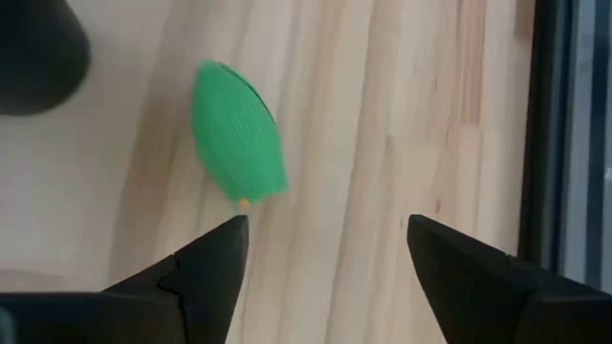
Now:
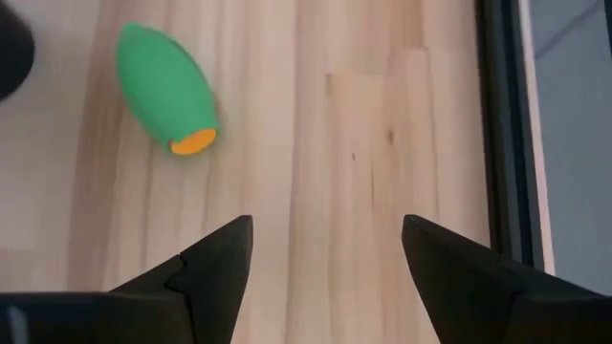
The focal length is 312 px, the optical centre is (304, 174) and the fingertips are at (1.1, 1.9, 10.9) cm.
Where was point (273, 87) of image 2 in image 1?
[335, 140]
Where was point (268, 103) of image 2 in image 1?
[328, 156]
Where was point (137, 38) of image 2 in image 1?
[216, 80]
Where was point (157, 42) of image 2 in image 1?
[236, 86]
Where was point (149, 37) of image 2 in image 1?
[229, 80]
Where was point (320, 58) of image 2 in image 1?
[383, 119]
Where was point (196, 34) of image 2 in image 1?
[264, 72]
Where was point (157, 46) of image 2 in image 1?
[236, 90]
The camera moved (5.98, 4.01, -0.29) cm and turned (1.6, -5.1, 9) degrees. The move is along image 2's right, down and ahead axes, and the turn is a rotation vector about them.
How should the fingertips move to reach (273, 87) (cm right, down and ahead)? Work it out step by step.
In image 1: (335, 140)
Lens distortion: small
Without the rotation = (335, 140) rotated by (-1.6, 5.1, -9) degrees = (358, 142)
Shift in x = 358 - 273 = 85 px
Pixels from centre = 358 - 304 = 54 px
Depth = (focal length × move right - pixels from centre × move ahead) / shift = (312 × 5.98 - 54 × (-0.29)) / 85 = (1865.76 - (-15.66)) / 85 = 1881.42 / 85 = 22.1 cm
Right of the camera = (x - centre x) × depth / focal length = (273 - 304) × 22.1 / 312 = -2.2 cm
Down from the camera = (y - centre y) × depth / focal length = (87 - 174) × 22.1 / 312 = -6.2 cm
From the fingertips = (right, down, depth) - fingertips = (-2.2, -6.2, 22.1) - (1.1, 1.9, 10.9) = (-3.3, -8.1, 11.2) cm
Between the fingers? no
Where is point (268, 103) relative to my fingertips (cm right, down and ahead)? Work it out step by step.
In image 1: (328, 156)
Lens distortion: small
Without the rotation = (328, 156) rotated by (-1.6, 5.1, -9) degrees = (354, 159)
Shift in x = 354 - 268 = 86 px
Pixels from centre = 354 - 304 = 50 px
Depth = (focal length × move right - pixels from centre × move ahead) / shift = (312 × 5.98 - 50 × (-0.29)) / 86 = (1865.76 - (-14.5)) / 86 = 1880.26 / 86 = 21.9 cm
Right of the camera = (x - centre x) × depth / focal length = (268 - 304) × 21.9 / 312 = -2.5 cm
Down from the camera = (y - centre y) × depth / focal length = (103 - 174) × 21.9 / 312 = -5.0 cm
From the fingertips = (right, down, depth) - fingertips = (-2.5, -5.0, 21.9) - (1.1, 1.9, 10.9) = (-3.6, -6.9, 11.0) cm
Between the fingers? no
